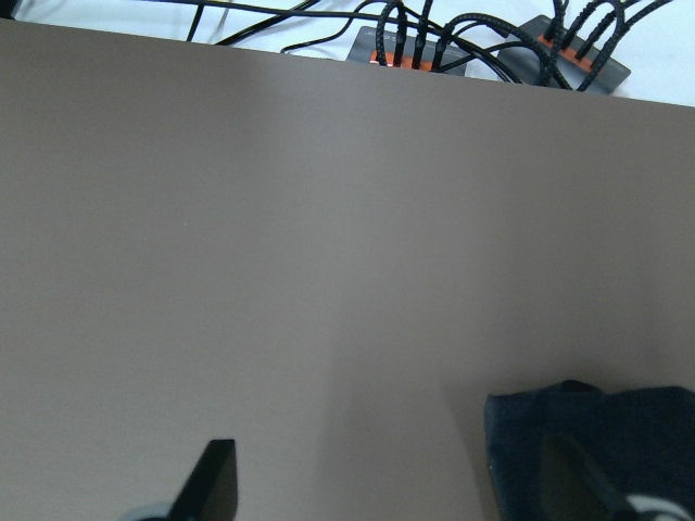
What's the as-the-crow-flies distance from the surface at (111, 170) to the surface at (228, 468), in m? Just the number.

0.246

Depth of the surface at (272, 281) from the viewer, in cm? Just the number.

28.4

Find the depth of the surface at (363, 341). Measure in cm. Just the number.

27.1

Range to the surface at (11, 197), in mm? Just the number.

299

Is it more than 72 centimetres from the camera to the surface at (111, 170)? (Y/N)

N

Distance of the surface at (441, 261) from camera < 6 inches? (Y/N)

N

